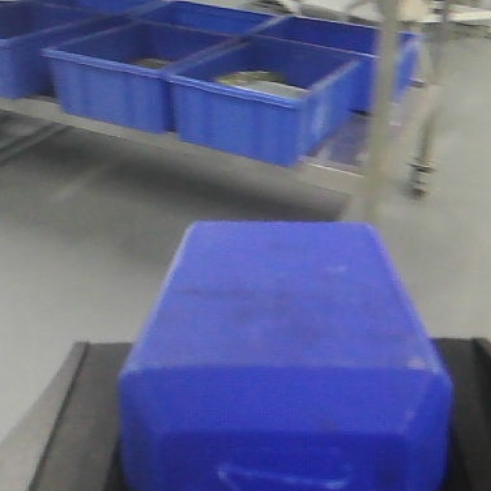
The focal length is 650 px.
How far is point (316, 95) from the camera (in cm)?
151.5
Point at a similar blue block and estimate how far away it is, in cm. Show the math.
Location: (285, 387)
Endpoints: (120, 382), (449, 382)
Span in the image = 449 - 120 = 329 px
Physical span ≈ 4.1 cm
Depth = focal length · physical span / span in the image = 650 · 4.1 / 329 = 8.1 cm
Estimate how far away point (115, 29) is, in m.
1.907
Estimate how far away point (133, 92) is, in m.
1.596
